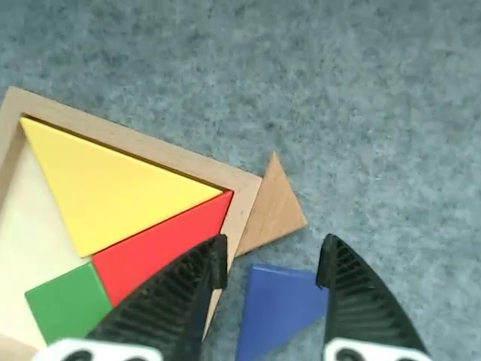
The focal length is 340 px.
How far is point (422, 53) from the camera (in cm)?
15.0
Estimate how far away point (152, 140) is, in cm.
14.8
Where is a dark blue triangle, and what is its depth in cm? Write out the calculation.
Position in the image: (278, 308)
Edges: (244, 310), (312, 322)
Span in pixels = √((312 - 244)² + (322 - 310)²) = 69 px
True span ≈ 2.9 cm
Distance = focal length × true span / span in pixels = 340 × 2.9 / 69 = 14.3 cm
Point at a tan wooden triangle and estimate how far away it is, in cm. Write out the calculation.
Position in the image: (270, 207)
Edges: (254, 204), (307, 223)
Span in pixels = √((307 - 254)² + (223 - 204)²) = 56 px
True span ≈ 2.4 cm
Distance = focal length × true span / span in pixels = 340 × 2.4 / 56 = 14.6 cm
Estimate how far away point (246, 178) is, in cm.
14.5
